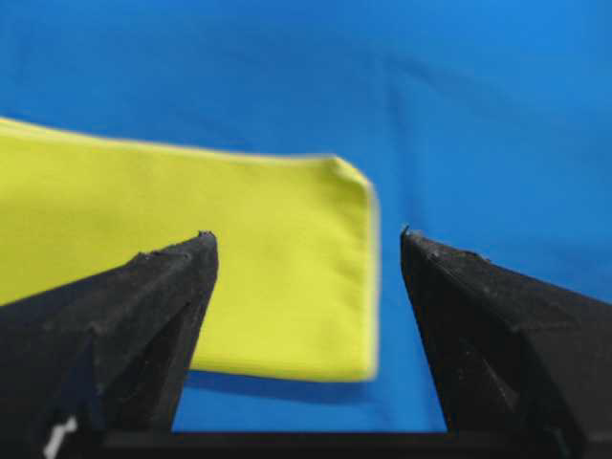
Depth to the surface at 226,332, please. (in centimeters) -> 34.0 cm from the camera.
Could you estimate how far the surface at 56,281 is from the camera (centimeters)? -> It's roughly 34.9 cm from the lens.
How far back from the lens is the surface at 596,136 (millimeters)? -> Its depth is about 448 mm.
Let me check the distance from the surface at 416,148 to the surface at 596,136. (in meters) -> Around 0.140 m.
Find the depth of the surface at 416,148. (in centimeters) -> I'd estimate 42.6 cm.
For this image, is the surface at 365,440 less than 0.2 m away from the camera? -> yes
